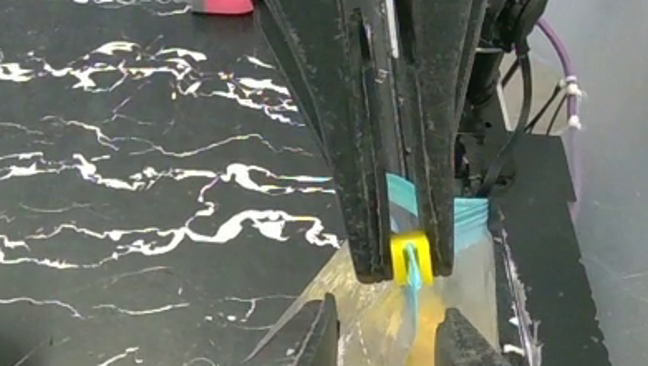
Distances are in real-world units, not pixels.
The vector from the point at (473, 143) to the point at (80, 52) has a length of 0.298 m.
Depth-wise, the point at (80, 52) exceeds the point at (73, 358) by 0.146 m.
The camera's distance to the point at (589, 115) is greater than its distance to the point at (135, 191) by 0.094 m.
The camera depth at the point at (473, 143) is 0.527 m.
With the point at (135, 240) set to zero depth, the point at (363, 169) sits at -0.320 m.
